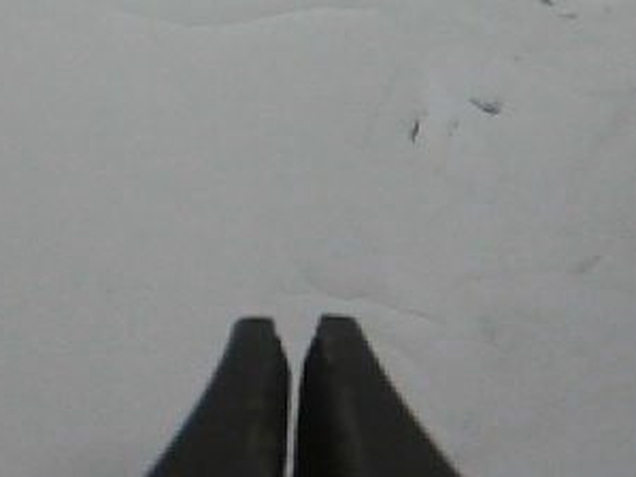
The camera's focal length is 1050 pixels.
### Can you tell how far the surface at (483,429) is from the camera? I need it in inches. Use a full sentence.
The distance between the lens and the surface at (483,429) is 10.1 inches.

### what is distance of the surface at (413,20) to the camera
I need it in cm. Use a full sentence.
The estimated depth of the surface at (413,20) from the camera is 22.5 centimeters.

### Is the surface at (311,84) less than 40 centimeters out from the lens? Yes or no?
Yes

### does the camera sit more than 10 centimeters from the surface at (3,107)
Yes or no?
Yes

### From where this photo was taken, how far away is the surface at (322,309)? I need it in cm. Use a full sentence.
The surface at (322,309) is at a depth of 24.7 centimeters.

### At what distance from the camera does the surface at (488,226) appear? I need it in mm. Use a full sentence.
The depth of the surface at (488,226) is 240 millimeters.

